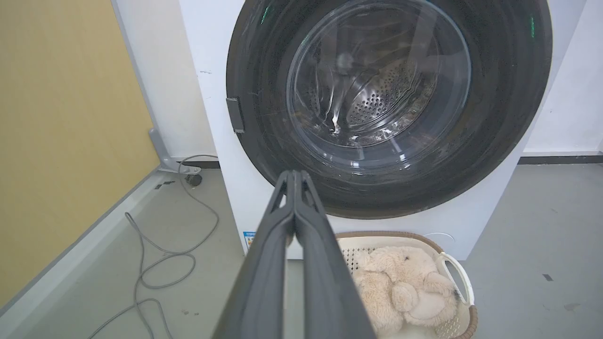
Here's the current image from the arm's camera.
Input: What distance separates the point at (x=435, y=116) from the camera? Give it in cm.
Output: 43.4 cm.
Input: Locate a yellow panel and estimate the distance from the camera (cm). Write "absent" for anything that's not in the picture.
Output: (x=56, y=117), 64.3 cm
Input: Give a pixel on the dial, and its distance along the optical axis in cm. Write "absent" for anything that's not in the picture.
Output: absent
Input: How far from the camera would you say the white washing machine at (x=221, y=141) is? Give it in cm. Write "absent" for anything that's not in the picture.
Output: 46.2 cm.
